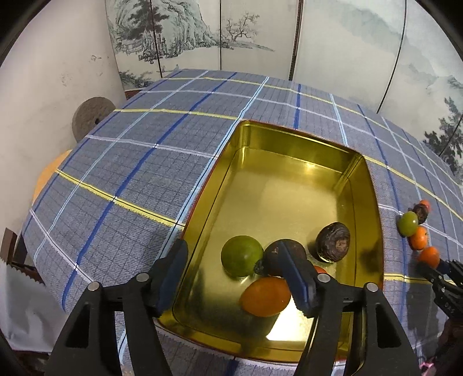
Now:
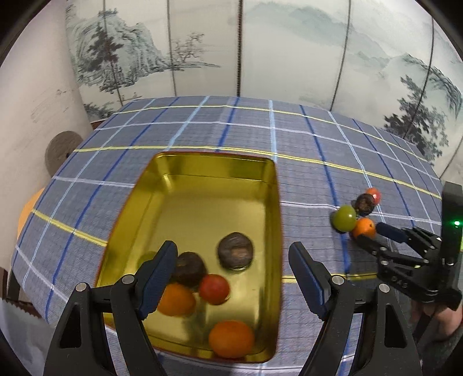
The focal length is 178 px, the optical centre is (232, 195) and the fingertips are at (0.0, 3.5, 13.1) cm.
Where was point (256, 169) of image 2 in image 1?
[338, 159]
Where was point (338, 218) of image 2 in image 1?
[404, 222]
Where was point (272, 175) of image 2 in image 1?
[359, 169]
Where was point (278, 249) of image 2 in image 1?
[366, 244]
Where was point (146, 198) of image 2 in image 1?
[224, 171]
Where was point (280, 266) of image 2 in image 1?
[378, 263]
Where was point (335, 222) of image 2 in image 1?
[400, 226]
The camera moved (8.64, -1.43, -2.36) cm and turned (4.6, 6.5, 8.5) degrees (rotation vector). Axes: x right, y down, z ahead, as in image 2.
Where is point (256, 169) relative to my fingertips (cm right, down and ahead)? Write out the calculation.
Same point in image 1: (338, 159)
Lens distortion: too large to triangulate
Depth by eye ≈ 25.5 cm
Right of the camera = (x - centre x) × depth / focal length = (256 - 232) × 25.5 / 178 = 3.4 cm
Down from the camera = (y - centre y) × depth / focal length = (169 - 195) × 25.5 / 178 = -3.7 cm
Offset = (right, down, depth) - fingertips = (3.4, -3.7, 25.5) - (0.0, 3.5, 13.1) = (3.4, -7.2, 12.4) cm
Would the fingertips close on that exact spot? no
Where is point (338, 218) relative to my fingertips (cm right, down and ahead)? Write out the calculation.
Same point in image 1: (404, 222)
Lens distortion: too large to triangulate
Depth by eye ≈ 20.5 cm
Right of the camera ≈ 14.2 cm
Down from the camera ≈ 3.0 cm
Offset = (right, down, depth) - fingertips = (14.2, 3.0, 20.5) - (0.0, 3.5, 13.1) = (14.2, -0.5, 7.4) cm
Would the fingertips close on that exact spot? no
